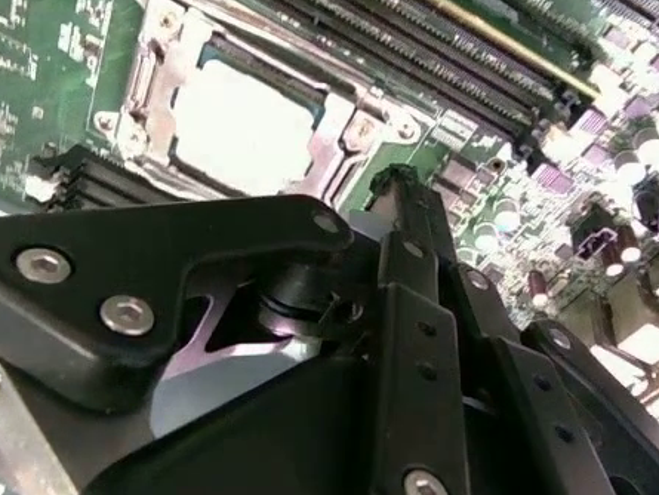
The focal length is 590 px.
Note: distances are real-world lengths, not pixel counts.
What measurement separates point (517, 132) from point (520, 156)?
10 mm

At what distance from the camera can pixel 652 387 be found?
196mm

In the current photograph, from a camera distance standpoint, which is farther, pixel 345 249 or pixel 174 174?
pixel 174 174

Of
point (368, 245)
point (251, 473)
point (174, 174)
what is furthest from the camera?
point (174, 174)

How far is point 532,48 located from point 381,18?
0.145 ft

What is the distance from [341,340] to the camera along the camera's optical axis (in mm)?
107

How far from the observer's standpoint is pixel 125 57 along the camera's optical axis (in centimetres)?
20.1

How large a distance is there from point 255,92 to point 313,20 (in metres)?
0.030

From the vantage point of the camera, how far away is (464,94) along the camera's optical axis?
17.8 cm

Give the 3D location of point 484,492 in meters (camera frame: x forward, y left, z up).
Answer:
(0.077, -0.021, -0.033)

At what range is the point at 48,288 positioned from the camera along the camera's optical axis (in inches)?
2.91

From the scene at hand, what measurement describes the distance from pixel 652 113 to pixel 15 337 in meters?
0.176

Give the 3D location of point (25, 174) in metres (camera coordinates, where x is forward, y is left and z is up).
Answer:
(0.246, 0.124, 0.030)

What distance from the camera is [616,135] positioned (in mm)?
178

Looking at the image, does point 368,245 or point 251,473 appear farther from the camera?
point 368,245

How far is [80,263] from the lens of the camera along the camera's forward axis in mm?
80

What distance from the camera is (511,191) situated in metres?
0.199

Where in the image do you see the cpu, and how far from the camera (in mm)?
(248, 123), 197 mm
